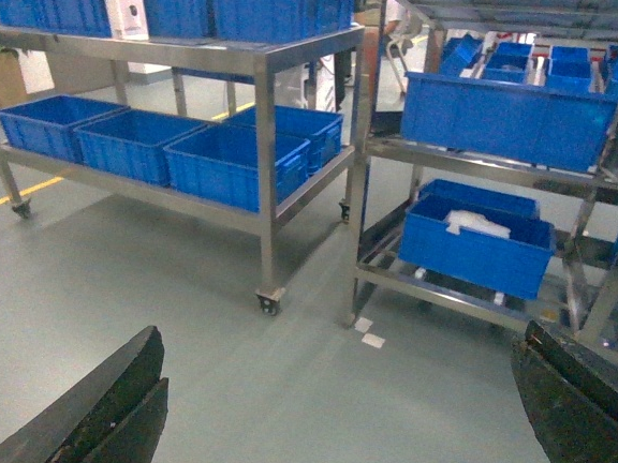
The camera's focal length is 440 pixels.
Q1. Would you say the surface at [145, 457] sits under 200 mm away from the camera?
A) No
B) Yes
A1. B) Yes

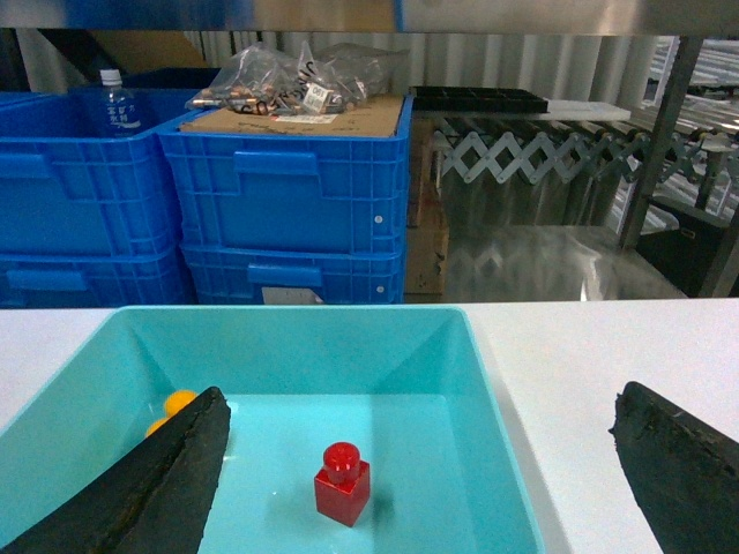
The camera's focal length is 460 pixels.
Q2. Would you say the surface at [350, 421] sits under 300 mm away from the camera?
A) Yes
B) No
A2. B) No

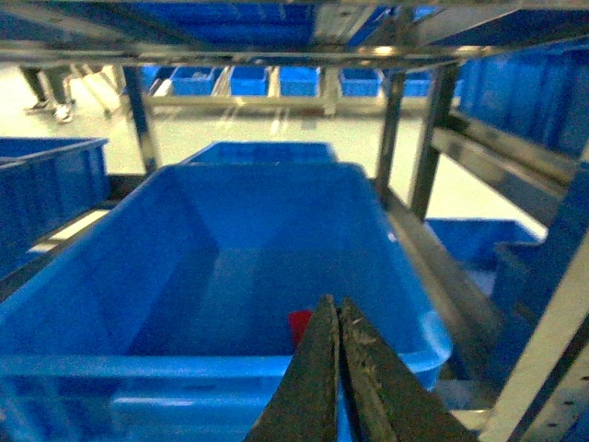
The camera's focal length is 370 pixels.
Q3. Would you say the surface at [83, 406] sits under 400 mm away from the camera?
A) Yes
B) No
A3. A) Yes

